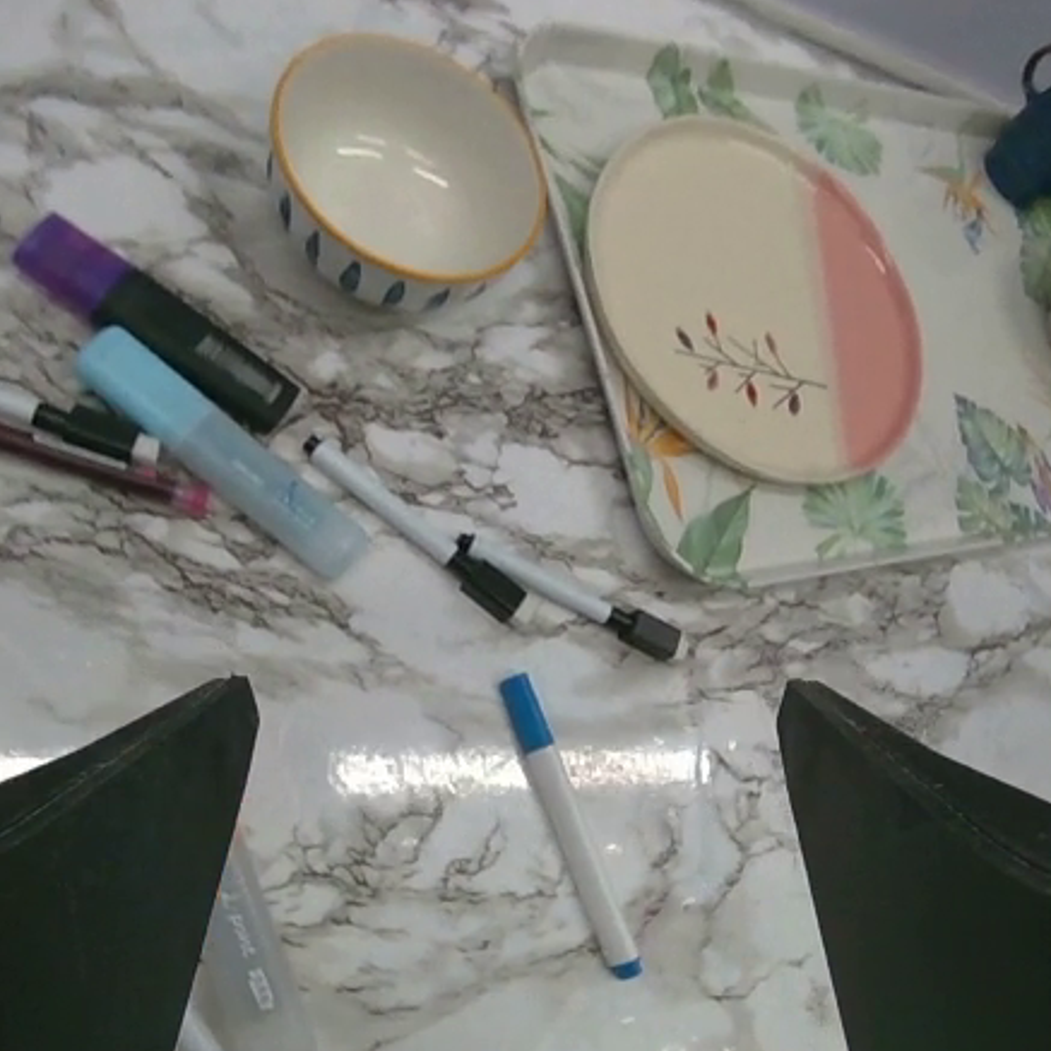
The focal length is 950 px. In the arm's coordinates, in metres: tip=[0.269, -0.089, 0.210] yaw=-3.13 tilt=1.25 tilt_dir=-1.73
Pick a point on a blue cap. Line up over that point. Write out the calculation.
Blue cap: pixel (525, 715)
Spot straight below the gripper: (264, 811)
Error right in the picture: about 0.094 m
Error up in the picture: about 0.040 m
Picture right, in the arm's axes = (cos(yaw), sin(yaw)) = (cos(-3.13), sin(-3.13)) = (-1.000, -0.012)
Picture up, in the arm's axes = (-sin(yaw), cos(yaw)) = (0.012, -1.000)
Move = error right * picture right + error up * picture up = 0.094 * (-1.000, -0.012) + 0.040 * (0.012, -1.000) = (-0.094, -0.041) m
New position = tip + move = (0.269, -0.089) + (-0.094, -0.041) = (0.175, -0.130) m
Distance to move = sqrt((-0.094)^2 + (-0.041)^2) = 0.103 m
Lined up to begin with (within 0.02 m)? 0.103 >= 0.02, so no
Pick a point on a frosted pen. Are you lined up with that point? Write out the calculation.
Frosted pen: pixel (123, 373)
Spot straight below the gripper: (264, 811)
Error right in the picture: about -0.065 m
Error up in the picture: about 0.144 m
Picture right, in the arm's axes = (cos(yaw), sin(yaw)) = (cos(-3.13), sin(-3.13)) = (-1.000, -0.012)
Picture up, in the arm's axes = (-sin(yaw), cos(yaw)) = (0.012, -1.000)
Move = error right * picture right + error up * picture up = -0.065 * (-1.000, -0.012) + 0.144 * (0.012, -1.000) = (0.067, -0.143) m
New position = tip + move = (0.269, -0.089) + (0.067, -0.143) = (0.336, -0.232) m
Distance to move = sqrt(0.067^2 + (-0.143)^2) = 0.158 m
Lined up (within 0.02 m)? 0.158 >= 0.02, so no
